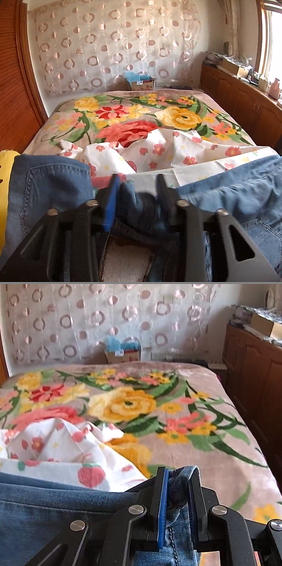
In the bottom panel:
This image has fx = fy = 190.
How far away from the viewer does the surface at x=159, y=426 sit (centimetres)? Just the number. 68
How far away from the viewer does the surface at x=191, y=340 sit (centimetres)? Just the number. 170
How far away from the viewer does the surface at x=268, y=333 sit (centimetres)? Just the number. 103
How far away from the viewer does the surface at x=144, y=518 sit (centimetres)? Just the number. 7
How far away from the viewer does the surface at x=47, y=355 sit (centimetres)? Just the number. 175
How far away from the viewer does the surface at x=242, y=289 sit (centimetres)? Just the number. 134
